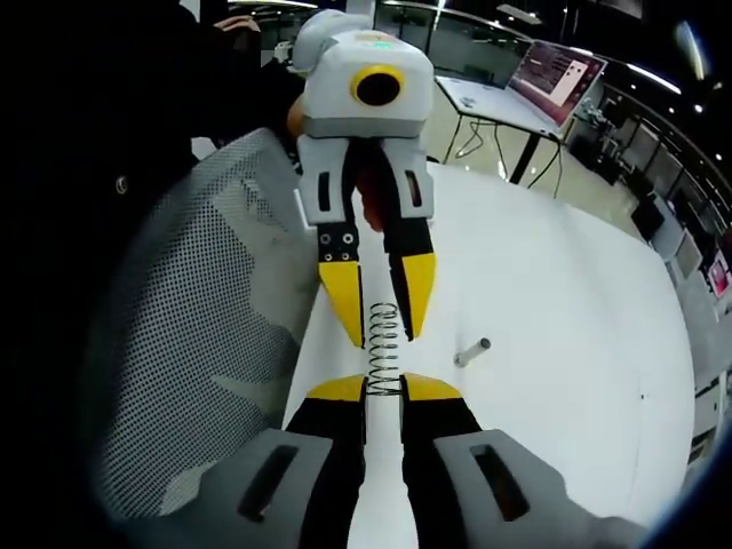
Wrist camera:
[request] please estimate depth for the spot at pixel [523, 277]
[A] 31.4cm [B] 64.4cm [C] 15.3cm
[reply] [A]
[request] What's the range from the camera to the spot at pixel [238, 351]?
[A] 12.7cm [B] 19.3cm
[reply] [B]
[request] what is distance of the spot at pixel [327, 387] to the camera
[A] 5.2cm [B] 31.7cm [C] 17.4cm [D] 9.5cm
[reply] [D]
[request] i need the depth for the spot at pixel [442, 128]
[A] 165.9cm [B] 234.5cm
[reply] [B]
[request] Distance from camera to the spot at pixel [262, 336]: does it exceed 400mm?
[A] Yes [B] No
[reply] [B]
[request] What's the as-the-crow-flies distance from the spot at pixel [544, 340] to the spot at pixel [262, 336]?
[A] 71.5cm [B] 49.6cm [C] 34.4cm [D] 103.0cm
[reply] [C]
